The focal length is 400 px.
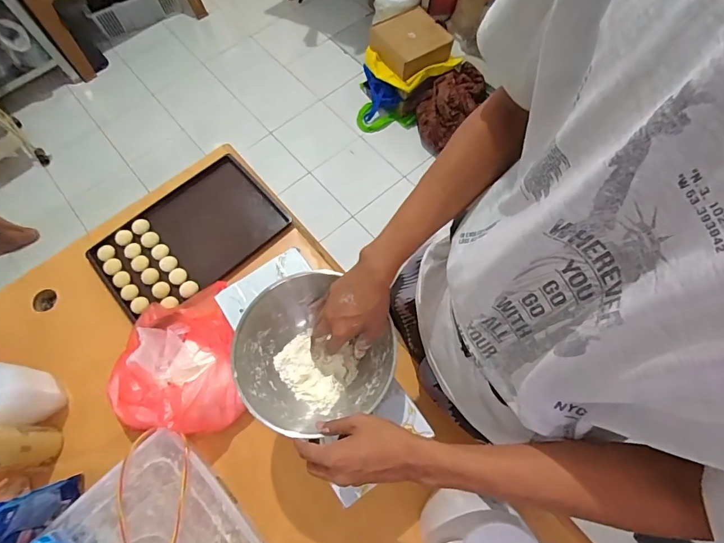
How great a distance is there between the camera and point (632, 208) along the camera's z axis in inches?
9.14

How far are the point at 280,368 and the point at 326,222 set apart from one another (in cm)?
112.3

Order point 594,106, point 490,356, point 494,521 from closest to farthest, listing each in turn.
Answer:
point 594,106 → point 490,356 → point 494,521

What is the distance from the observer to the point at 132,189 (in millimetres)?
2016

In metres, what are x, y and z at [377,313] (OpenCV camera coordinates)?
(0.020, 0.054, 0.513)

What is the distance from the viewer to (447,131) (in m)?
1.72

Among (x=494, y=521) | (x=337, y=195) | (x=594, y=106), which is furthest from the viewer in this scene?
(x=337, y=195)

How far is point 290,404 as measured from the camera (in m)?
0.57

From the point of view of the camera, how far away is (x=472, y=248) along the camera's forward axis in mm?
441

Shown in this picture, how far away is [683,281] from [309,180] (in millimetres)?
1672

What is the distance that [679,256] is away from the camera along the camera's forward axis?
0.696 ft

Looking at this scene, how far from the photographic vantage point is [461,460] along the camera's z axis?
0.40m

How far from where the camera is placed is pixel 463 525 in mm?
491

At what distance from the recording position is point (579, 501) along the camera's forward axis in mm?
355

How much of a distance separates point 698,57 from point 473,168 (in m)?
0.27

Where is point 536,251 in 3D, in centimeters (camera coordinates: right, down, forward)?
(13.5, -1.6, 30.8)

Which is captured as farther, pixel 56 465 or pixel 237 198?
pixel 237 198

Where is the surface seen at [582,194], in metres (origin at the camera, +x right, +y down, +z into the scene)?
(0.136, -0.047, 0.244)

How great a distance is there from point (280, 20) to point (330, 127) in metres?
0.76

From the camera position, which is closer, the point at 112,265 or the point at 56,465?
the point at 56,465

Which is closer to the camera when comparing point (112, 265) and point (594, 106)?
point (594, 106)

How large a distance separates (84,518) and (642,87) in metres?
0.83

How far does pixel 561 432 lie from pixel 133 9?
284.4cm
